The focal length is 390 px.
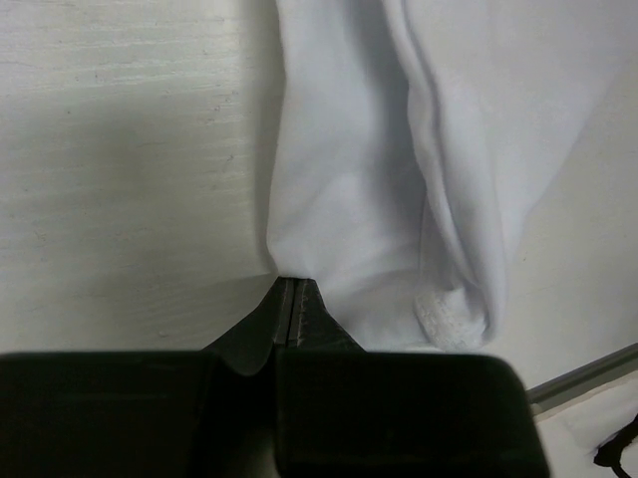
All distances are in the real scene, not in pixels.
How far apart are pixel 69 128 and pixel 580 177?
215 mm

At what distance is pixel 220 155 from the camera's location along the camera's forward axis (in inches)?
4.73

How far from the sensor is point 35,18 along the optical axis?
90 millimetres

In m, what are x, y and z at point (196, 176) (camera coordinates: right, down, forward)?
(-0.035, -0.020, 0.120)

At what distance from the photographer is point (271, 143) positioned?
0.408 feet

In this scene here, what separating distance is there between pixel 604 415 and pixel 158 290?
16.13 inches

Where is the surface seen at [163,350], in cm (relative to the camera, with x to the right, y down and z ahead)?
(-5.5, 4.0, 14.4)

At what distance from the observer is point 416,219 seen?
0.16m

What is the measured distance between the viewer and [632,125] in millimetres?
186

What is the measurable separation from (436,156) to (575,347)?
215 mm

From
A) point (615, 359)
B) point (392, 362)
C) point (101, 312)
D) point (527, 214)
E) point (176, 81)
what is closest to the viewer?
point (392, 362)

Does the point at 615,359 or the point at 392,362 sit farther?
the point at 615,359

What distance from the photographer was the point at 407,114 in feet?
0.46

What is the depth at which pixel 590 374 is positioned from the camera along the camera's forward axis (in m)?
0.31

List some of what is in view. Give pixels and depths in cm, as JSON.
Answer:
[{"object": "aluminium rail", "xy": [588, 373], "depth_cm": 30.5}]

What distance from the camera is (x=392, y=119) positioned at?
14.0 centimetres

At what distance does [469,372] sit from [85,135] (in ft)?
0.36

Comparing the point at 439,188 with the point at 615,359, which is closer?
the point at 439,188
